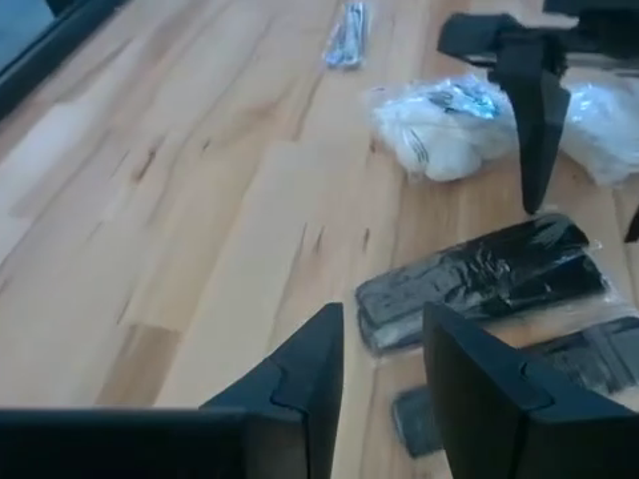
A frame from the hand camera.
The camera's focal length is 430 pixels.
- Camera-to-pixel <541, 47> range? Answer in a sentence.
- Its depth is about 201 millimetres.
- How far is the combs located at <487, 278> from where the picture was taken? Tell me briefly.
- About 213 millimetres from the camera.
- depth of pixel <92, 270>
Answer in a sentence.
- Pixel <92, 270> sits about 257 millimetres away.
